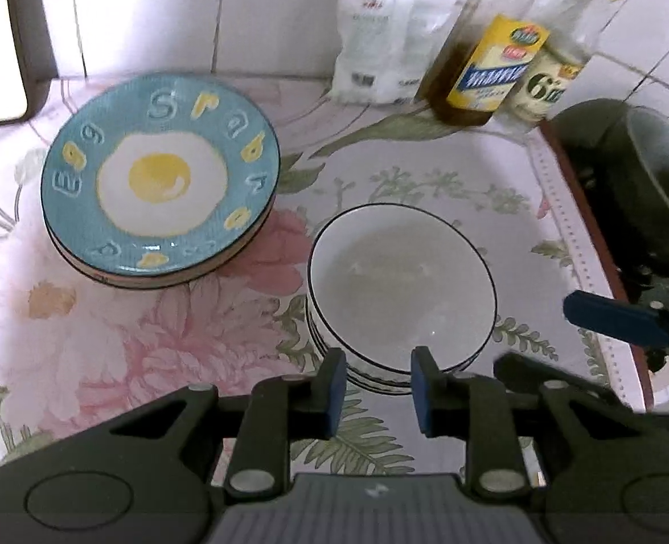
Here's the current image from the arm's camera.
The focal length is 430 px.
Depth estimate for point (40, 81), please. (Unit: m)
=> The depth is 0.341 m.
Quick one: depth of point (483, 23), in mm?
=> Its depth is about 364 mm.
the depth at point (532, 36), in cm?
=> It's 34.0 cm away.
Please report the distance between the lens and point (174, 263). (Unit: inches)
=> Somewhere near 11.4 in.
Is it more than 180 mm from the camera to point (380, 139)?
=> yes
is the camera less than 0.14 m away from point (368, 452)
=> no
